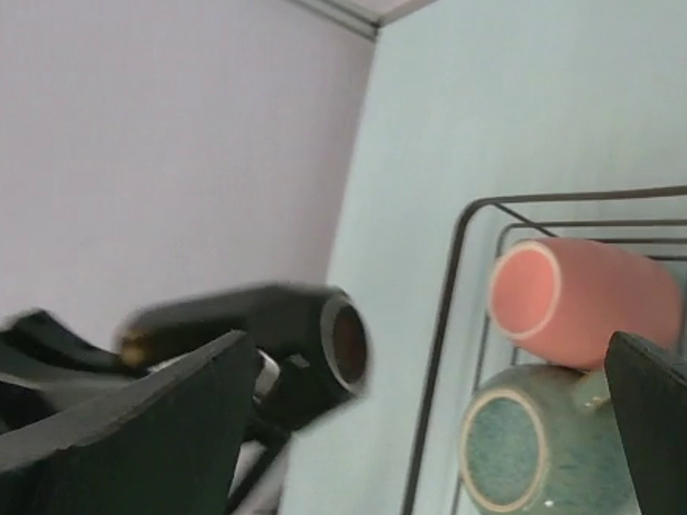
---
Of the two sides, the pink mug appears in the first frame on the right.
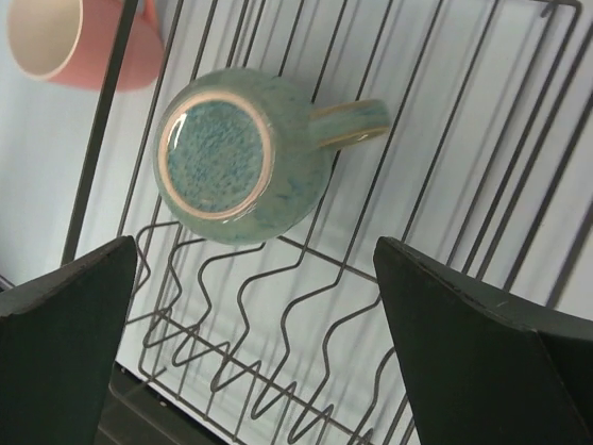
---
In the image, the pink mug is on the left.
